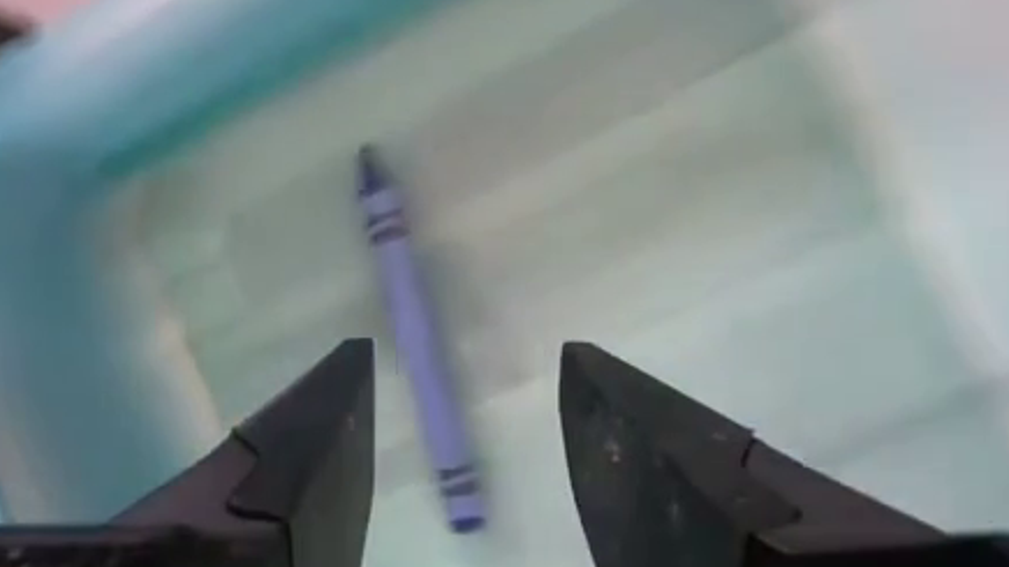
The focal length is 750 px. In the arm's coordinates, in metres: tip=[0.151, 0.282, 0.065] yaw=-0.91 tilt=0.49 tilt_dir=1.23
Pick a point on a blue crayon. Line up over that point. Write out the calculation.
Blue crayon: pixel (417, 334)
Spot straight below the gripper: (528, 340)
Gap right in the picture ≈ -0.025 m
Gap up in the picture ≈ 0.002 m
Picture right, in the arm's axes = (cos(yaw), sin(yaw)) = (cos(-0.91), sin(-0.91)) = (0.614, -0.790)
Picture up, in the arm's axes = (-sin(yaw), cos(yaw)) = (0.790, 0.614)
Move = gap right · picture right + gap up · picture up = -0.025 · (0.614, -0.790) + 0.002 · (0.790, 0.614) = (-0.014, 0.021) m
Goal = tip + move = (0.151, 0.282) + (-0.014, 0.021) = (0.137, 0.303) m
Length of the move = √((-0.014)² + 0.021²) = 0.025 m
Lined up before the move (within 0.02 m)? 0.025 ≥ 0.02, so no
